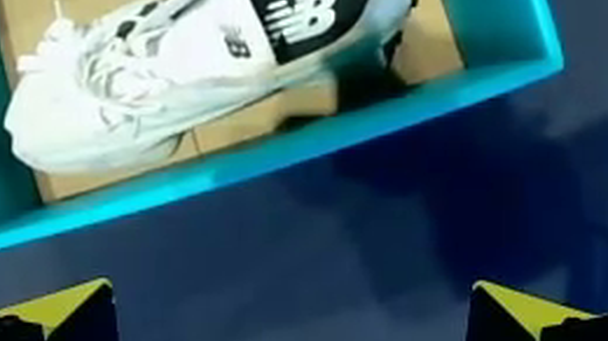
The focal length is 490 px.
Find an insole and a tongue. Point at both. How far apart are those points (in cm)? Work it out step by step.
Insole: pixel (305, 5), depth ≈ 31.3 cm
Tongue: pixel (218, 38), depth ≈ 26.2 cm
Offset across the image ≈ 5.6 cm
Depth offset = 31.3 - 26.2 = 5.1 cm
Distance = √(offset across the image² + depth offset²) = √(5.6² + 5.1²) = 7.6 cm
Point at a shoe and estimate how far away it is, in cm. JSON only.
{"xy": [108, 92], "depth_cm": 27.3}
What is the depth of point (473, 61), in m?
0.333
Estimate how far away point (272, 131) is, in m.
0.364
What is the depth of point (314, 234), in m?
0.366
